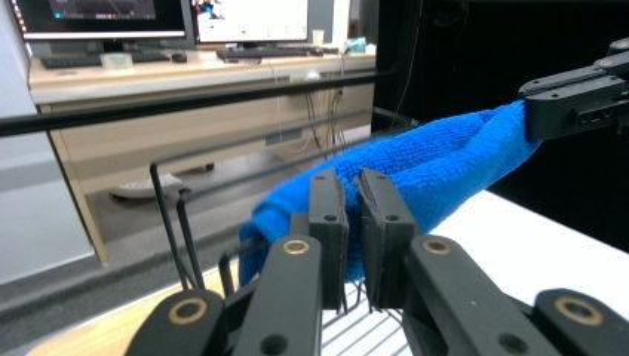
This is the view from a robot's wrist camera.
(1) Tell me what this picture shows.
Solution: It shows a close view of black robot grippers with a blue towel over a dark wire rack, with a desk and computer monitors in the background.
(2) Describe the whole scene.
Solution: Two black robot grippers are handling a blue towel at a black wire rack in an indoor workspace. Behind it is a desk with two monitors, keyboards and some small items on top, with cables hanging below. A white surface lies to the right and the floor is grey.
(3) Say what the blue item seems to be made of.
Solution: It seems to be made of soft terry fabric.
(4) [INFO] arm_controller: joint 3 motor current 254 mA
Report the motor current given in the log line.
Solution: The motor current is 254 mA.
(5) Measure the straight-line distance from point 512,100 to the cloth at 436,162. Use centimeters. Format: JSON
Solution: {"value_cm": 140}
(6) Which one's further back, the cloth at 436,162 or point 408,89? Format: JSON
Solution: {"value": "point 408,89"}
